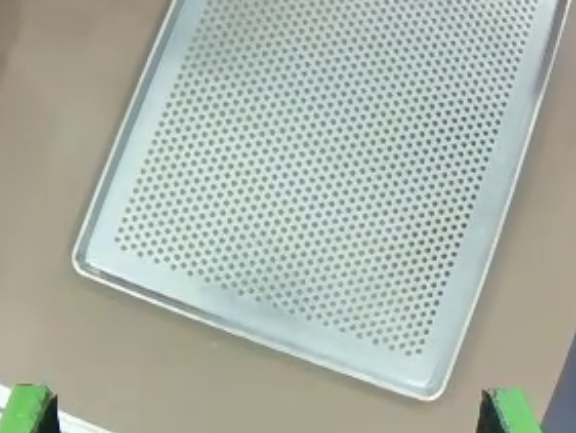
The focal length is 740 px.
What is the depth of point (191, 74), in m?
0.580
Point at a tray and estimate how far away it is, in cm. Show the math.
Location: (333, 101)
Edge pixels: (156, 42), (517, 176)
Apparent size = sqrt((517 - 156)^2 + (176 - 42)^2) = 385 px
True size ≈ 31.0 cm
Distance = focal length * true size / apparent size = 740 * 31.0 / 385 = 59.6 cm
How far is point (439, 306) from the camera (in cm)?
57.1
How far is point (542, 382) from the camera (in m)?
0.571
